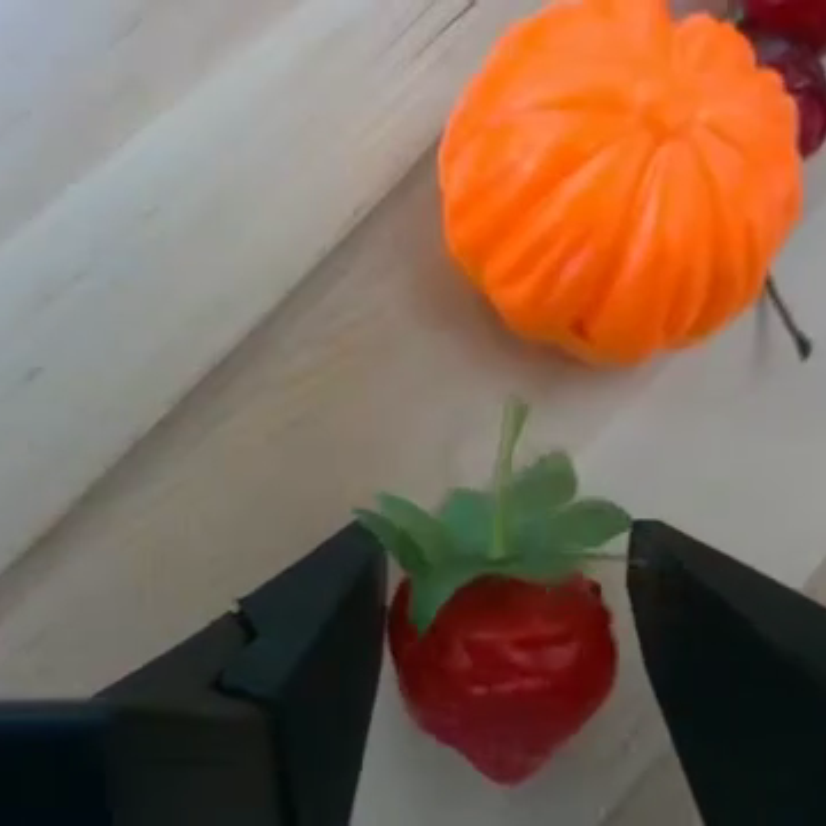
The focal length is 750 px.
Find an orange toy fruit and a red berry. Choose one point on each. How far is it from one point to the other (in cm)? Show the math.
Orange toy fruit: at (622, 164), depth ≈ 9.1 cm
Red berry: at (505, 673), depth ≈ 9.9 cm
Difference across the image ≈ 6.7 cm
Depth difference = 9.9 - 9.1 = 0.8 cm
Total distance = √(difference across the image² + depth difference²) = √(6.7² + 0.8²) = 6.7 cm
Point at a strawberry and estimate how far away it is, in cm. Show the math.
Location: (499, 616)
Opposite edges: (409, 500), (601, 701)
Apparent size = √((601 - 409)² + (701 - 500)²) = 278 px
Physical size ≈ 4.1 cm
Distance = focal length · physical size / apparent size = 750 · 4.1 / 278 = 11.1 cm
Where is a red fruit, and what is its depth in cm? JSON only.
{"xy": [811, 81], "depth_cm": 11.9}
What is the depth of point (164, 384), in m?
0.12
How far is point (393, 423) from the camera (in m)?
0.12
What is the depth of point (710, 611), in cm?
8.0
